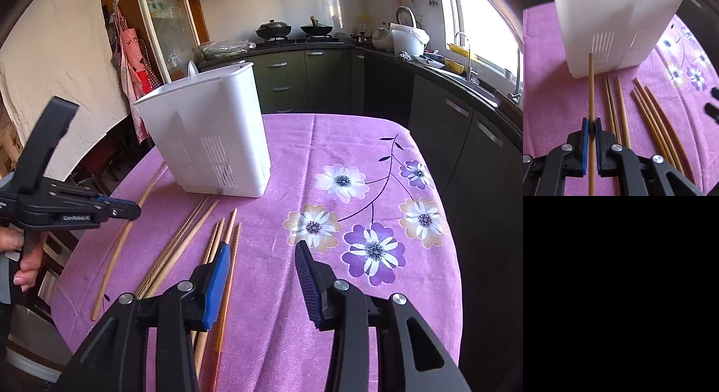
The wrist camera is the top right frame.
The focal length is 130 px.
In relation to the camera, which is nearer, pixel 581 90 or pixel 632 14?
pixel 632 14

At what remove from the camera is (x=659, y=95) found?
0.232 meters

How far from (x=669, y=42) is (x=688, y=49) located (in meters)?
0.065

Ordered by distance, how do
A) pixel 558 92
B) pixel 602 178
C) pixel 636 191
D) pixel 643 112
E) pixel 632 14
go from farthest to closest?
1. pixel 643 112
2. pixel 558 92
3. pixel 602 178
4. pixel 632 14
5. pixel 636 191

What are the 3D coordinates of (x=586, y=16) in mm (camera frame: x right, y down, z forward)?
(-27, -71, 96)

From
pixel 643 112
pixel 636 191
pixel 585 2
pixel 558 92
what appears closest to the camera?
pixel 636 191

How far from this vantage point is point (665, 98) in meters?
0.233

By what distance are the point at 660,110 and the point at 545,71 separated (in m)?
0.207

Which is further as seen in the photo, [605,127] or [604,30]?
[605,127]

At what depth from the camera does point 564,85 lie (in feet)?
0.633

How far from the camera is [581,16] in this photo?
94 millimetres

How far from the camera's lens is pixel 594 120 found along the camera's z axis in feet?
0.385

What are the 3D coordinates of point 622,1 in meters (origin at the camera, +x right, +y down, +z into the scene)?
(0.006, -0.083, 0.092)

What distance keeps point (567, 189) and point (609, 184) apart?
0.060m

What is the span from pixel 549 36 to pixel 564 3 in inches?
7.23

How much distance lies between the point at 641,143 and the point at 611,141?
0.386 ft

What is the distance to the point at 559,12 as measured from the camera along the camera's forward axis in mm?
84

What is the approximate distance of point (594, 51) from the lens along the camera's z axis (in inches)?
5.92

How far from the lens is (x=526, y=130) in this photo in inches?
6.05

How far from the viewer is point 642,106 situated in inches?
8.32

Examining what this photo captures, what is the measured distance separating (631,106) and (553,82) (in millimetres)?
132

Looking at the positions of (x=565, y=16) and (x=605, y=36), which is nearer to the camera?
(x=565, y=16)

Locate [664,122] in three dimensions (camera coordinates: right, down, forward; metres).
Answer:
(0.076, 0.041, 0.216)
